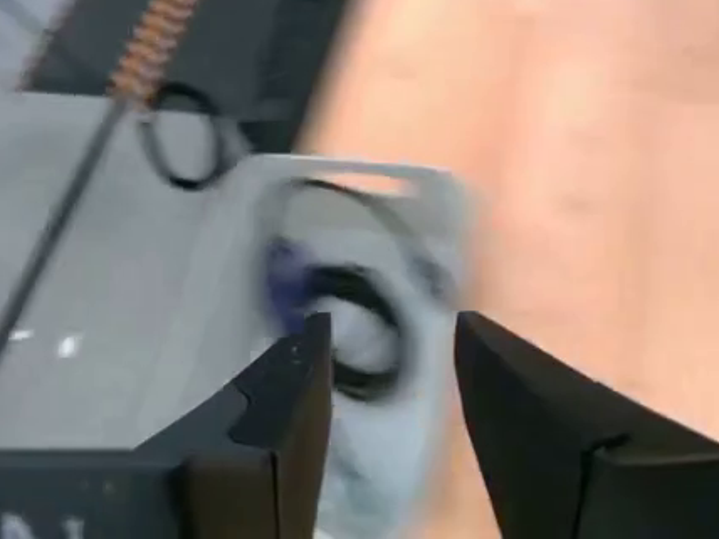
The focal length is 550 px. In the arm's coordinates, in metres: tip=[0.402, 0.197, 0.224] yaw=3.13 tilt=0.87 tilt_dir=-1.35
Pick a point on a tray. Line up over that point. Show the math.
Tray: pixel (236, 254)
Going straight down, the gripper lands at: (475, 459)
Offset right in the picture ≈ -0.120 m
Offset up in the picture ≈ 0.107 m
Picture right, in the arm's axes = (cos(yaw), sin(yaw)) = (cos(3.13), sin(3.13)) = (-1.000, 0.012)
Picture up, in the arm's axes = (-sin(yaw), cos(yaw)) = (-0.012, -1.000)
Move = offset right · picture right + offset up · picture up = -0.120 · (-1.000, 0.012) + 0.107 · (-0.012, -1.000) = (0.119, -0.108) m
New position = tip + move = (0.402, 0.197) + (0.119, -0.108) = (0.521, 0.089) m
Length of the move = √(0.119² + (-0.108)²) = 0.161 m
Lined up before the move (within 0.02 m)? 0.161 ≥ 0.02, so no
